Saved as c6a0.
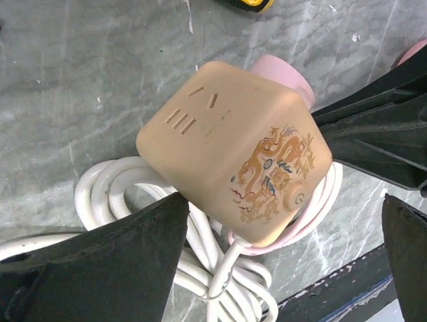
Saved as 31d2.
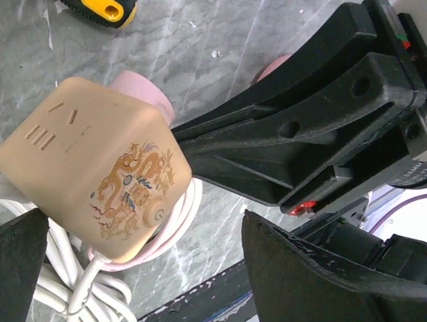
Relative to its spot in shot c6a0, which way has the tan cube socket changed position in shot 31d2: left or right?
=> left
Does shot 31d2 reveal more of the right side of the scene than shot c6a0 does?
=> yes
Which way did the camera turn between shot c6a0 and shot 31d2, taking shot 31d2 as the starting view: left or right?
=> left
